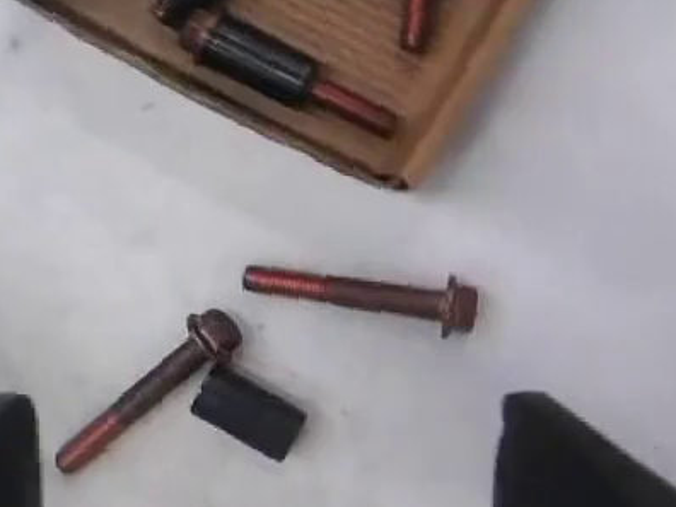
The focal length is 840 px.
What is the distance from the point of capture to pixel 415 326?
0.28 meters

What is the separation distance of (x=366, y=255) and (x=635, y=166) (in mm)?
90

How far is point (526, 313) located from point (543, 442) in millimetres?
176

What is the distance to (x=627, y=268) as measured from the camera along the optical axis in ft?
0.91

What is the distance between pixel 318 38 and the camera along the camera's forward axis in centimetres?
28.1

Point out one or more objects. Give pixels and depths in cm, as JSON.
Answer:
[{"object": "box", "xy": [514, 11], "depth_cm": 24.4}]

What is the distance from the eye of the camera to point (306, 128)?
27.9 cm

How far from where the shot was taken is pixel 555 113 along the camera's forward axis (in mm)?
280

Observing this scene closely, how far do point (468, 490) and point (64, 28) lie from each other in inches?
8.15

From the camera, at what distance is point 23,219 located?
11.27 inches

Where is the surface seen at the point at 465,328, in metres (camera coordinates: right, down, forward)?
(0.040, 0.024, 0.270)

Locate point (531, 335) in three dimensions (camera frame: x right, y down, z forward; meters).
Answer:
(0.062, 0.026, 0.279)

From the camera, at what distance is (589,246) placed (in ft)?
0.91

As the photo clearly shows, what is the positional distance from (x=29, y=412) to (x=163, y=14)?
18.8cm

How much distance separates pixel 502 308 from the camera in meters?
0.28
